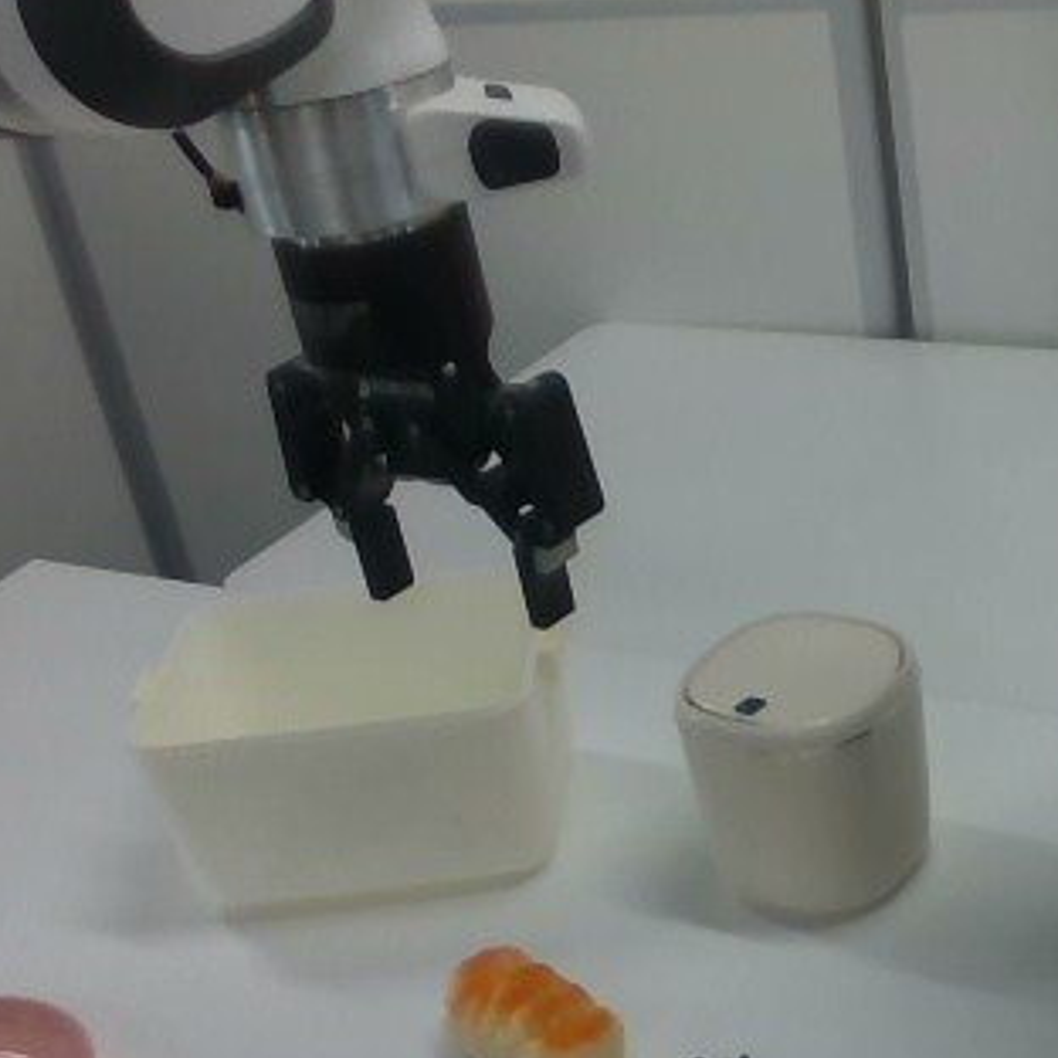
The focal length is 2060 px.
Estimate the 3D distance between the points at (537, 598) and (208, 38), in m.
0.251
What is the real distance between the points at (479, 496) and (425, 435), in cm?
3.1
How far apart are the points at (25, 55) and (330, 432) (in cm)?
24.2
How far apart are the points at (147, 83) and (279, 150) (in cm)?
8.5
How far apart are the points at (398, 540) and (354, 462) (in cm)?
5.7
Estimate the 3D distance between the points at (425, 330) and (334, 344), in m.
0.035
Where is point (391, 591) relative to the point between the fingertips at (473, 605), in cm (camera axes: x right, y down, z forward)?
-3.9, -0.8, 1.9
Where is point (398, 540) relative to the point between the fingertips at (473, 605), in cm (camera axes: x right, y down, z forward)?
-3.5, -2.9, 1.8
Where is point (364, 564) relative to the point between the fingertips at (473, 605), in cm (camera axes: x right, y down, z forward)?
-4.7, -1.8, 0.7
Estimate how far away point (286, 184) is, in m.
0.740
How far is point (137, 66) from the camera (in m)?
0.645
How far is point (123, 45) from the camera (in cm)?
63.8
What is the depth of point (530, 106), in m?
0.753
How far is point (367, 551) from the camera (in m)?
0.873
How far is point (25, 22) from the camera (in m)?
0.630
